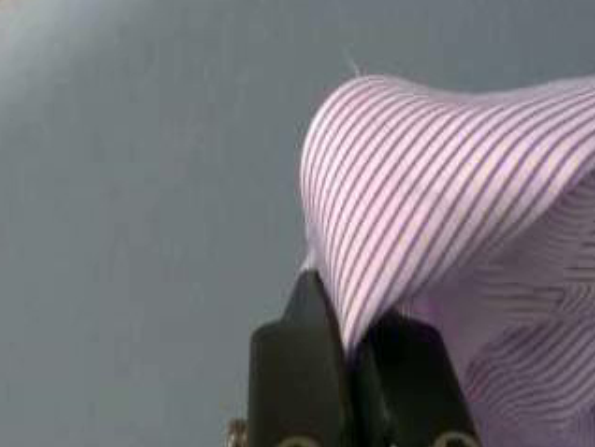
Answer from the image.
Input: Which has more distance from the camera: pixel [38, 318] or the striped cloth at [558, 182]?
Output: pixel [38, 318]
Input: Nearer to camera: pixel [289, 73], or pixel [575, 154]?
Output: pixel [575, 154]
Input: Checking: how far is pixel [416, 14] from my camera right now (m)? A rough figure will do.
Output: 0.43 m
Input: Is pixel [255, 165] less than 0.2 m away from where the picture was taken? Reply YES or NO.
Output: NO
Input: If you stretched a string from pixel [38, 318] straight to the striped cloth at [558, 182], how long would it be (m)? A rough figure will do.
Output: 0.42 m
Input: Camera-to-pixel [375, 236] range (m)? A rough figure will do.
Output: 0.12 m
